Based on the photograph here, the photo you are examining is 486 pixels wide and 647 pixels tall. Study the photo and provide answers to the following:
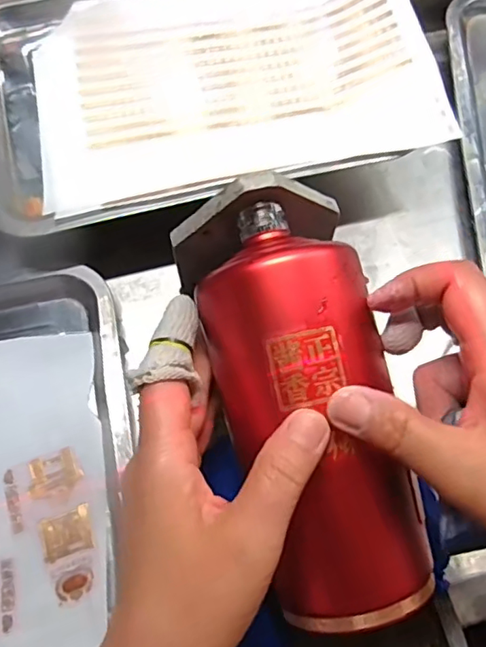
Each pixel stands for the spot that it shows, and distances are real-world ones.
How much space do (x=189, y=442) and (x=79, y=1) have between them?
36.5cm

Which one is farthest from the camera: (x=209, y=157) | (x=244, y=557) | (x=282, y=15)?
(x=282, y=15)

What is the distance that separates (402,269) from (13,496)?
0.30 meters

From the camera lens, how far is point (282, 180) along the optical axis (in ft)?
0.92

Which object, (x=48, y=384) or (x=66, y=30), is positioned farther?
(x=66, y=30)

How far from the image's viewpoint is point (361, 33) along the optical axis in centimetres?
39.2

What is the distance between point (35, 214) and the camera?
1.157 feet

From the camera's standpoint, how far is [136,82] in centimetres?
40.2

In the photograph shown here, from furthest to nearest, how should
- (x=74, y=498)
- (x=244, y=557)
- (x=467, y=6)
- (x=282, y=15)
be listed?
(x=467, y=6)
(x=282, y=15)
(x=74, y=498)
(x=244, y=557)

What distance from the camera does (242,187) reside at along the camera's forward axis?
0.27 metres

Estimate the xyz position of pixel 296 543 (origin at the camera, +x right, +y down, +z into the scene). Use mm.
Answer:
(24, 101, 253)

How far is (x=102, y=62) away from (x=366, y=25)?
0.647 feet

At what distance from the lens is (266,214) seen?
282mm

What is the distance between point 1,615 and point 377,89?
16.23 inches

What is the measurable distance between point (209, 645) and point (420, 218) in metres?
0.33

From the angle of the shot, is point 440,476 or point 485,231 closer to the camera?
point 440,476

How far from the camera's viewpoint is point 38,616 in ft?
1.02

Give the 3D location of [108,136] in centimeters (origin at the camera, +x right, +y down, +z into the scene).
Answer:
(-9.4, -13.0, 37.5)

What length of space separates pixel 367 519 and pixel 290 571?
1.69 inches

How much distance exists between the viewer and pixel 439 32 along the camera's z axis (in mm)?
472

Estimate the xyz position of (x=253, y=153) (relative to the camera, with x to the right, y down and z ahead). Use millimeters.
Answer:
(7, -119, 378)

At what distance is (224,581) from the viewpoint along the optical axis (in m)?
0.20

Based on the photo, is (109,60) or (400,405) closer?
(400,405)
